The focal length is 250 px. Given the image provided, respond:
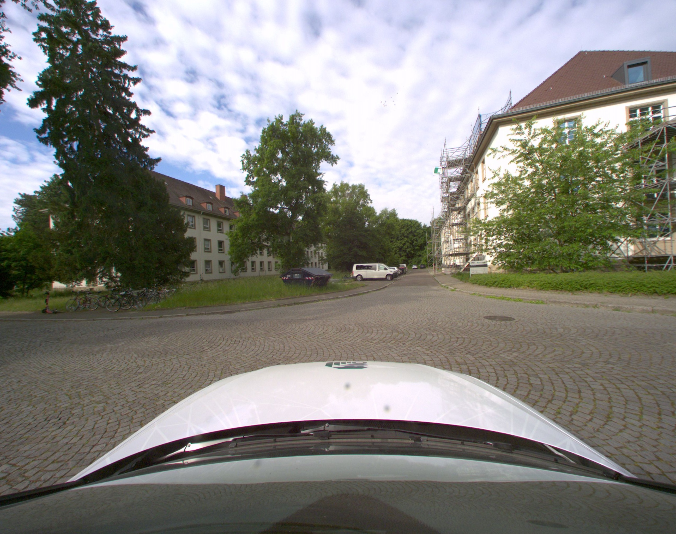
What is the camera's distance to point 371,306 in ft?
31.2

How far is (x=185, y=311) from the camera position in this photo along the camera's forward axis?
38.6ft

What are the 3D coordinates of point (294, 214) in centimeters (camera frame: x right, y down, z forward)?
(-599, -626, 3169)

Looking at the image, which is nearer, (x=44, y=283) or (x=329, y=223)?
(x=44, y=283)

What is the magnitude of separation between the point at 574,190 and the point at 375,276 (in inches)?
724

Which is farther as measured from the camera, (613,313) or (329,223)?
(329,223)

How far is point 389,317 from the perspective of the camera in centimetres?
736

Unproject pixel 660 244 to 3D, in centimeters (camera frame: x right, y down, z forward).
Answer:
(2056, -131, 1637)

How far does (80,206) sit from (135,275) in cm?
612

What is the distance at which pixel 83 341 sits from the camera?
6.57m

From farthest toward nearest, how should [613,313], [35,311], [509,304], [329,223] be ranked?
[329,223] → [35,311] → [509,304] → [613,313]

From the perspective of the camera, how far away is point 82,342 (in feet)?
21.1

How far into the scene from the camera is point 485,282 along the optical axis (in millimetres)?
14758

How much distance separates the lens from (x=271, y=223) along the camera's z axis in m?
34.0

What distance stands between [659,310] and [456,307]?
525cm

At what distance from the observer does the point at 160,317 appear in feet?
35.5

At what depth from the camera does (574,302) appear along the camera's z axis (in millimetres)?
8688

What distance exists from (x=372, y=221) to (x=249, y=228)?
2815 cm

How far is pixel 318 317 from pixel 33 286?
3213 centimetres

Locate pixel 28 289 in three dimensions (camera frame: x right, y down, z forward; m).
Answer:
(-28.22, 2.10, 22.72)

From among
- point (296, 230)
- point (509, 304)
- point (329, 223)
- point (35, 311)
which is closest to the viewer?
point (509, 304)

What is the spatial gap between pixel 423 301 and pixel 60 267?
81.2 feet
